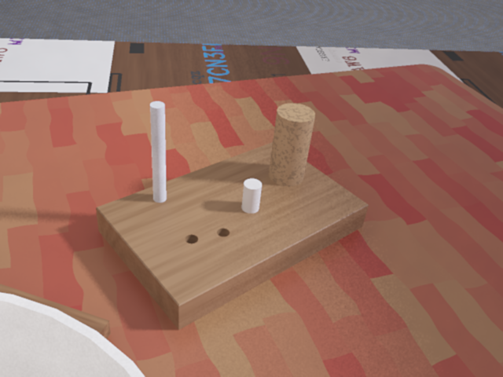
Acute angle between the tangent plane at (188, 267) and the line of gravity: 90°
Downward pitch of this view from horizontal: 37°
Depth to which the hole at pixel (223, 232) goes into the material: 0.4 cm
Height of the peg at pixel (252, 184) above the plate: 1.5 cm
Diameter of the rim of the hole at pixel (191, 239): 0.6 cm
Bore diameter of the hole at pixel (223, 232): 0.6 cm
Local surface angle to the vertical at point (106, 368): 18°
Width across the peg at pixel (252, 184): 0.9 cm
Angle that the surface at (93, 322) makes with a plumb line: 90°
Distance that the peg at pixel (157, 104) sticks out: 5.4 cm
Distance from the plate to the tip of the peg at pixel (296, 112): 4.1 cm
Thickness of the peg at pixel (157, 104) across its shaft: 0.7 cm
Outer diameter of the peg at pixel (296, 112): 2.0 cm
